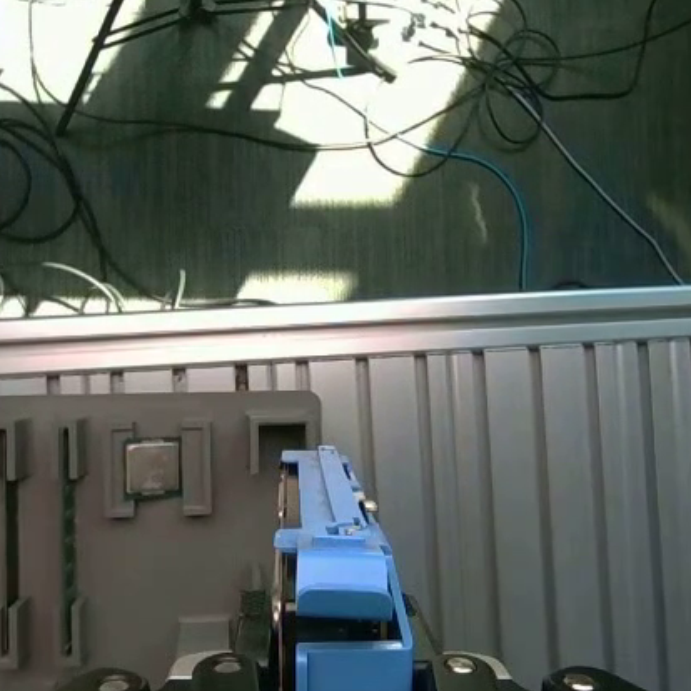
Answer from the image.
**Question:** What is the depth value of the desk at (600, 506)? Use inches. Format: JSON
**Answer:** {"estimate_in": 17.8}

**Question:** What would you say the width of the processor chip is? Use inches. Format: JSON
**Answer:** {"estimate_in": 1.3}

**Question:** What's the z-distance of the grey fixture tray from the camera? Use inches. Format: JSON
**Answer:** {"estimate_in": 16.0}

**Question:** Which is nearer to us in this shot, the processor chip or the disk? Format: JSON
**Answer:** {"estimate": "disk"}

